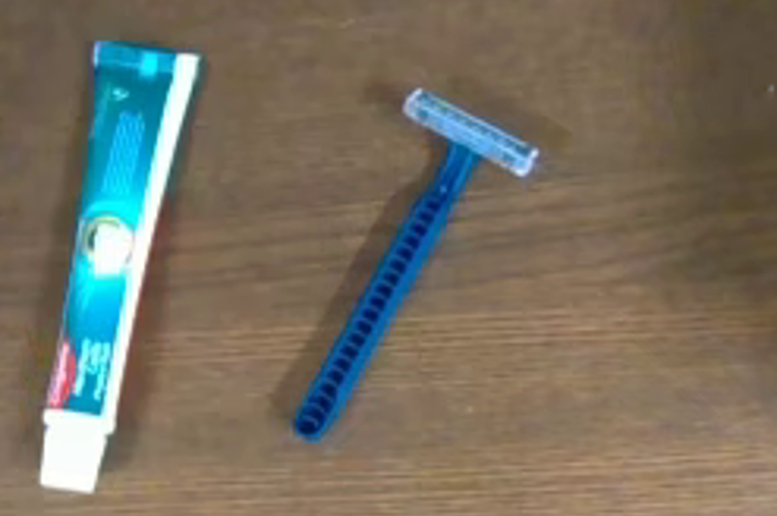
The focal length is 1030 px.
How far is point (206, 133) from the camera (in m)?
0.34
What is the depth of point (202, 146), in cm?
33.7
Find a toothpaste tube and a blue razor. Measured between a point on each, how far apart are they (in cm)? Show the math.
Toothpaste tube: pixel (146, 80), depth ~ 33.2 cm
Blue razor: pixel (479, 143), depth ~ 32.0 cm
Offset across the image ~ 11.0 cm
Depth offset = 33.2 - 32.0 = 1.2 cm
Straight-line distance = sqrt(offset across the image**2 + depth offset**2) = sqrt(11.0**2 + 1.2**2) = 11.1 cm
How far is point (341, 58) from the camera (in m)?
0.34
